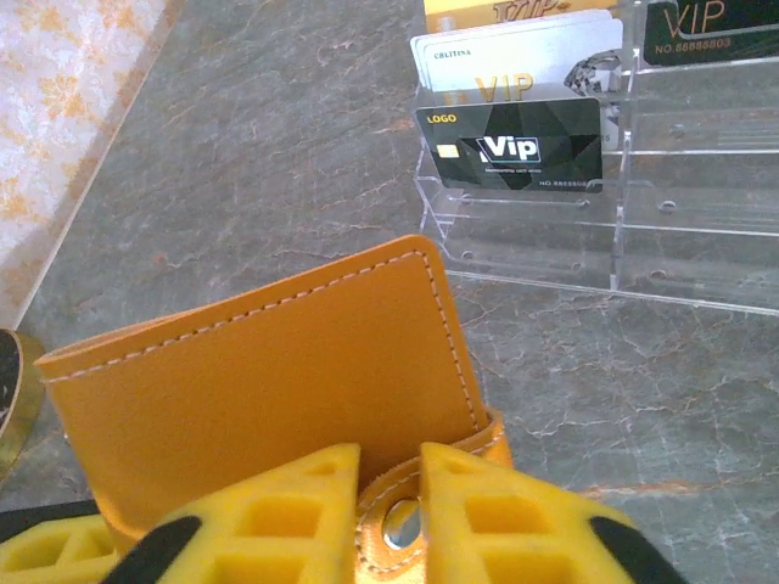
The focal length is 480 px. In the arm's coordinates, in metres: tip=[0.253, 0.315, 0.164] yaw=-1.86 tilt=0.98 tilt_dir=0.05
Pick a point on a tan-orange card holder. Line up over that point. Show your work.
Tan-orange card holder: at (268, 377)
Going straight down, the gripper lands at: (396, 466)
Gap right in the picture ~ -0.013 m
Gap up in the picture ~ 0.014 m
Picture right, in the arm's axes = (cos(yaw), sin(yaw)) = (cos(-1.86), sin(-1.86)) = (-0.285, -0.958)
Picture up, in the arm's axes = (-sin(yaw), cos(yaw)) = (0.958, -0.285)
Move = gap right * picture right + gap up * picture up = -0.013 * (-0.285, -0.958) + 0.014 * (0.958, -0.285) = (0.017, 0.008) m
New position = tip + move = (0.253, 0.315) + (0.017, 0.008) = (0.270, 0.323) m
Distance to move = sqrt(0.017**2 + 0.008**2) = 0.019 m
Lined up already (within 0.02 m)? 0.019 < 0.02, so yes
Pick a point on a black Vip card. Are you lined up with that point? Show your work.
Black Vip card: at (511, 146)
Going straight down, the gripper lands at: (396, 466)
Gap right in the picture ~ 0.015 m
Gap up in the picture ~ 0.153 m
Picture right, in the arm's axes = (cos(yaw), sin(yaw)) = (cos(-1.86), sin(-1.86)) = (-0.285, -0.958)
Picture up, in the arm's axes = (-sin(yaw), cos(yaw)) = (0.958, -0.285)
Move = gap right * picture right + gap up * picture up = 0.015 * (-0.285, -0.958) + 0.153 * (0.958, -0.285) = (0.142, -0.058) m
New position = tip + move = (0.253, 0.315) + (0.142, -0.058) = (0.395, 0.257) m
Distance to move = sqrt(0.142**2 + (-0.058)**2) = 0.153 m
Lined up (within 0.02 m)? 0.153 >= 0.02, so no
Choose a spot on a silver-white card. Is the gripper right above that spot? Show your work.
Silver-white card: at (511, 61)
Going straight down, the gripper lands at: (396, 466)
Gap right in the picture ~ 0.025 m
Gap up in the picture ~ 0.171 m
Picture right, in the arm's axes = (cos(yaw), sin(yaw)) = (cos(-1.86), sin(-1.86)) = (-0.285, -0.958)
Picture up, in the arm's axes = (-sin(yaw), cos(yaw)) = (0.958, -0.285)
Move = gap right * picture right + gap up * picture up = 0.025 * (-0.285, -0.958) + 0.171 * (0.958, -0.285) = (0.157, -0.073) m
New position = tip + move = (0.253, 0.315) + (0.157, -0.073) = (0.410, 0.242) m
Distance to move = sqrt(0.157**2 + (-0.073)**2) = 0.173 m
Lined up (within 0.02 m)? 0.173 >= 0.02, so no
